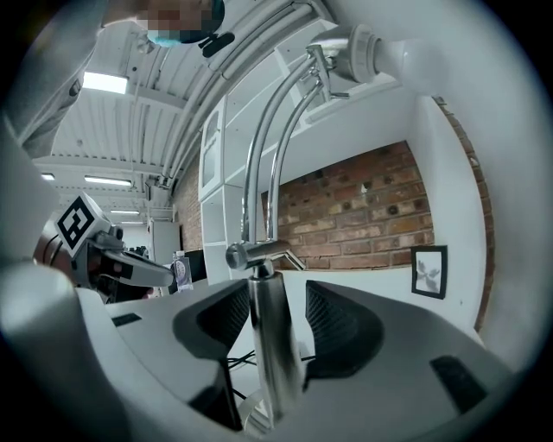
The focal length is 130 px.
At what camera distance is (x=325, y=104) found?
0.760 ft

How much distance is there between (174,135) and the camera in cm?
132.8

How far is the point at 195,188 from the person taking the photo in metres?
1.707

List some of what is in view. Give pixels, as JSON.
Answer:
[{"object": "table lamp", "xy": [267, 355]}]

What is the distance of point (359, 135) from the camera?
30.8 cm

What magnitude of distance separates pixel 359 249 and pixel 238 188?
0.584 meters

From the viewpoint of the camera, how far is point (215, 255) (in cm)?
68.5

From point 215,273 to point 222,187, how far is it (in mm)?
472

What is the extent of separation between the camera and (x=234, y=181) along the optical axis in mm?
530

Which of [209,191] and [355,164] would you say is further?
[209,191]

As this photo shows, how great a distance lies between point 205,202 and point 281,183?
1.426 ft

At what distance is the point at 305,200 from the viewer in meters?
0.617

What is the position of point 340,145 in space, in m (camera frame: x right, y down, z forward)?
(0.202, -0.236, 0.361)

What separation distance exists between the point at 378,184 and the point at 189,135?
212.4 centimetres

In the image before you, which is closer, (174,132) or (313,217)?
(313,217)

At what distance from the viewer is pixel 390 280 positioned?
12.85 inches

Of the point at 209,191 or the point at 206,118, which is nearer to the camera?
the point at 209,191

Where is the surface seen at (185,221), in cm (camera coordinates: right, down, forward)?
(-164.2, 3.9, 204.4)
